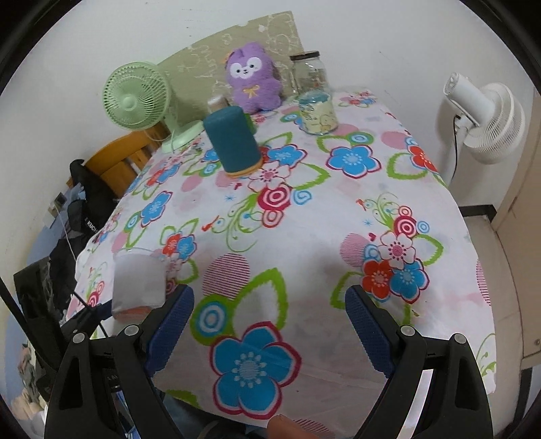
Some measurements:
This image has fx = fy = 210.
Range to the flowered tablecloth at pixel column 304, row 219? Measure in inches. -> 9.2 inches
Distance of the surface at column 271, row 153 from camera < 7 inches? (Y/N) -> N
Looking at this photo, what's the depth of the surface at column 222, row 122? Measure in inches. -> 10.1 inches
For the log: distance between the flowered tablecloth at pixel column 304, row 219 and the surface at column 240, row 122? Measure in inches. -> 6.5 inches
How far does the surface at column 271, row 153 sit from the surface at column 255, row 158? Measure in inches. -> 1.7 inches
Which one's nearer, the surface at column 240, row 122 or the surface at column 171, row 390? -> the surface at column 171, row 390
Depth reading at the surface at column 201, row 274? Measure in inches. -> 9.2 inches
farther from camera: the surface at column 394, row 261 or the surface at column 255, row 158? -> the surface at column 255, row 158
